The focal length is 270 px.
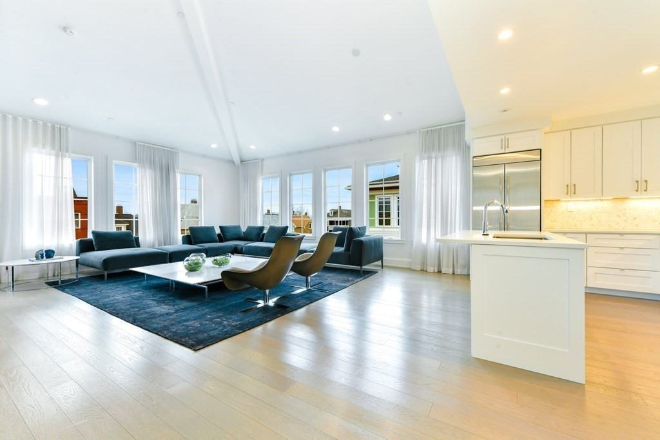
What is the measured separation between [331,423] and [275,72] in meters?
4.35

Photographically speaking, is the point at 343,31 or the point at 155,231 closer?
the point at 343,31

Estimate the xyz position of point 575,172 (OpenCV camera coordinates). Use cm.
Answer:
(362, -70, 399)

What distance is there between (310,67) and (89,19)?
8.40 feet

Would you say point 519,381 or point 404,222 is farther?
point 404,222

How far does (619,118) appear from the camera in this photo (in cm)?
369

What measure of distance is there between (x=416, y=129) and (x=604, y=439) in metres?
5.08

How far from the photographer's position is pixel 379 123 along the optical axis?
5312mm

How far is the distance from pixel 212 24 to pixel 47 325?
12.6ft

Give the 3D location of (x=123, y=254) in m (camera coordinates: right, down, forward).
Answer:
(-3.56, 0.59, 4.66)

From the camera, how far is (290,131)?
6004 millimetres

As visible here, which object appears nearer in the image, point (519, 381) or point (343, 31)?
point (519, 381)

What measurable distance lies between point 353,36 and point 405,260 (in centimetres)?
416

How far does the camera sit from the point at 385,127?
18.0ft

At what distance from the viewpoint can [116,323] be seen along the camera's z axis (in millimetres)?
2676

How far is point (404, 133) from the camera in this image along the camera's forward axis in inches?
224

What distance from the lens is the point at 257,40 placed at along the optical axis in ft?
11.7

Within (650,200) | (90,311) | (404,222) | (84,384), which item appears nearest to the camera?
(84,384)

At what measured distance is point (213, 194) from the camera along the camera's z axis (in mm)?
7805

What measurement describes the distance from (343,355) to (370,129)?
4.67 m

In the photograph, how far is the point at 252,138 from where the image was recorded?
6.61m

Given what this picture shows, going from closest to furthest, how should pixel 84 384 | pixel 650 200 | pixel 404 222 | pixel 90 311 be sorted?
pixel 84 384 < pixel 90 311 < pixel 650 200 < pixel 404 222

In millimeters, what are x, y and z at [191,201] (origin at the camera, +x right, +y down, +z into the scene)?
(-3797, -493, 7391)
